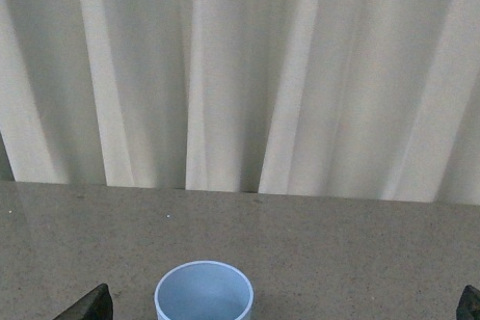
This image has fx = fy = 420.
Q: Say whether the arm needs to shift left or right to align with the cup.
A) right B) left
A: B
Q: how far forward must the claw go to be level with the cup
A) 21.7 centimetres B) 44.7 centimetres C) 91.9 centimetres
A: A
